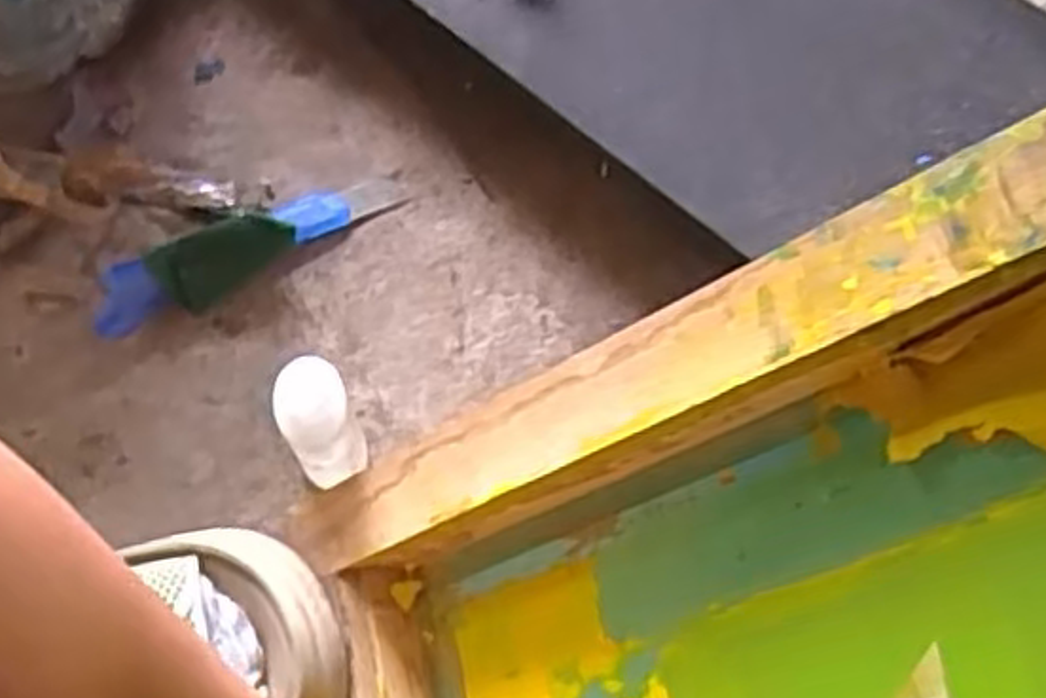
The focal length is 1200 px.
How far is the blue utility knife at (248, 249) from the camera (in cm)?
58.7
